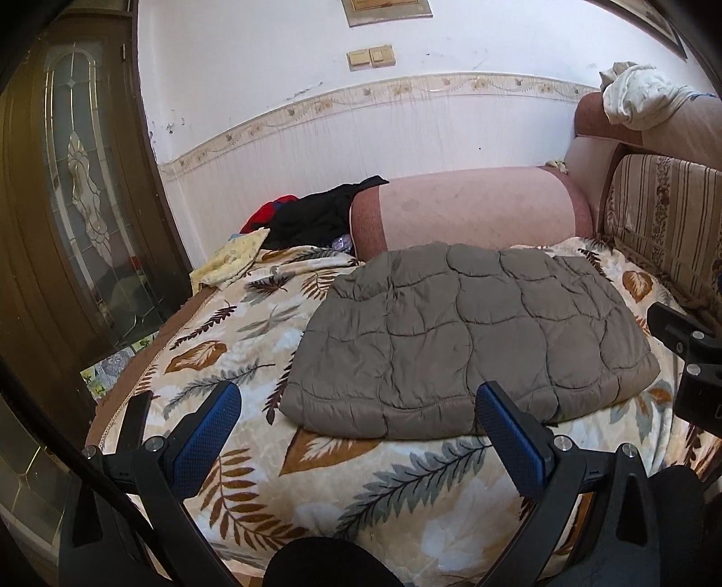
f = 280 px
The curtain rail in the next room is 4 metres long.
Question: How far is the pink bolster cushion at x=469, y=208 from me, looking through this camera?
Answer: roughly 72.7 cm

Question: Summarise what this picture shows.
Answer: A grey-brown quilted item lies on a bed with a leaf-print cover, in front of pink cushions and a white wall, with gripper arms in the foreground.

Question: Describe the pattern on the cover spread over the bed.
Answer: It has a print of brown, orange and grey-green leaves on a cream background.

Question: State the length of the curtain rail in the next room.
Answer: 4 metres

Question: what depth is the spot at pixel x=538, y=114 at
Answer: roughly 73.2 cm

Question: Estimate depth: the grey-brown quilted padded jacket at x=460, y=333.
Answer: roughly 31.3 cm

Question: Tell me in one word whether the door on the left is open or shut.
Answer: Shut

